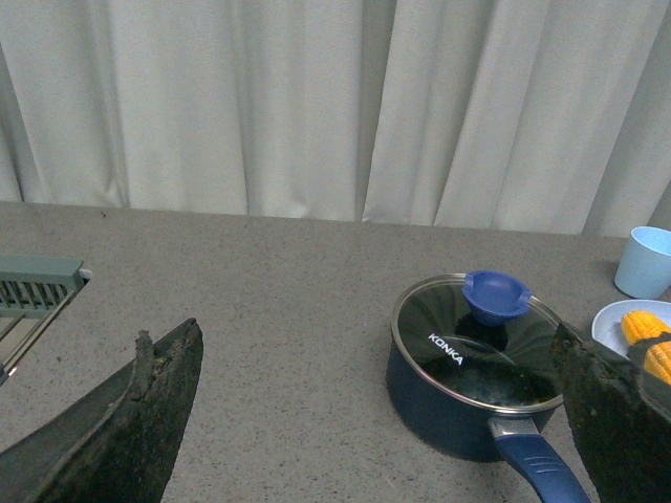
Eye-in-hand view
- the pot located at [472, 389] range from camera: 333 millimetres.
- measured depth of the spot at pixel [350, 388]: 427 millimetres.
- measured depth of the spot at pixel [114, 246]: 619 millimetres.
- depth excess of the spot at pixel [549, 39] over the spot at pixel [435, 421]: 215 millimetres.
